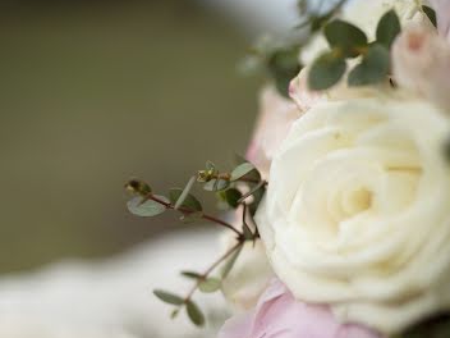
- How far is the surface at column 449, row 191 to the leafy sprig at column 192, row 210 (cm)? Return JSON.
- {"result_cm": 9.4}
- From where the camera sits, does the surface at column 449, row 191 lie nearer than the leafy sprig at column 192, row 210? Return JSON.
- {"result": true}
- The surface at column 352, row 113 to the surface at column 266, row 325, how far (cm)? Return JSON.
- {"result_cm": 7.1}
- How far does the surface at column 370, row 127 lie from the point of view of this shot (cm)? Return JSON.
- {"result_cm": 33.7}
